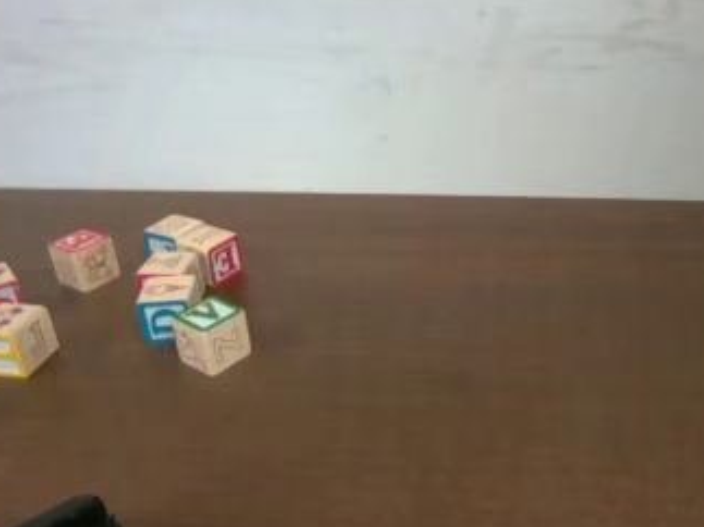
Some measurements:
Report the depth value at the spot at pixel (502, 168).
608 mm
I wonder if the spot at pixel (545, 201) is further away from the camera than the spot at pixel (602, 419).
yes
For this image, determine the depth of the spot at pixel (81, 364).
437 mm
Check: the spot at pixel (325, 282) nearer than 310 mm to camera?
no
Which lies at the greater depth: the spot at pixel (192, 29) or the spot at pixel (75, 323)?
the spot at pixel (192, 29)
Please estimate how far the spot at pixel (75, 323) lies from the spot at pixel (545, 201).
379 mm
Taking depth into account, what's the distance between the spot at pixel (325, 282) and the spot at pixel (502, 168)?
205 mm
